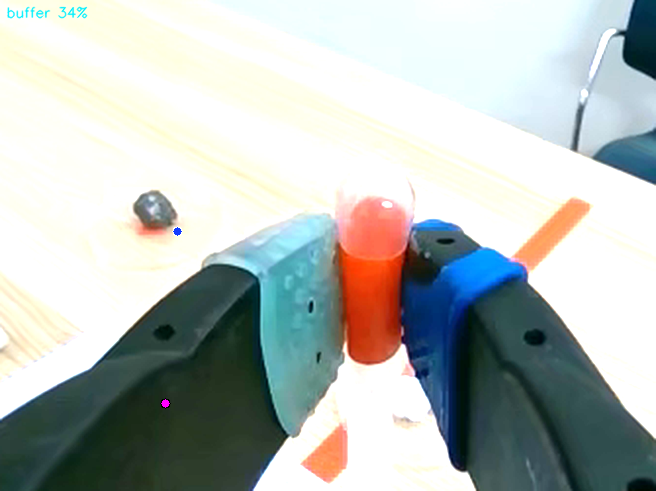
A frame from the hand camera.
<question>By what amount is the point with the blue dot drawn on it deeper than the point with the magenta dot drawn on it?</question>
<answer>approx. 47.8 cm</answer>
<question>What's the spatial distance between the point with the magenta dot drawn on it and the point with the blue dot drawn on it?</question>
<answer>approx. 48.7 cm</answer>
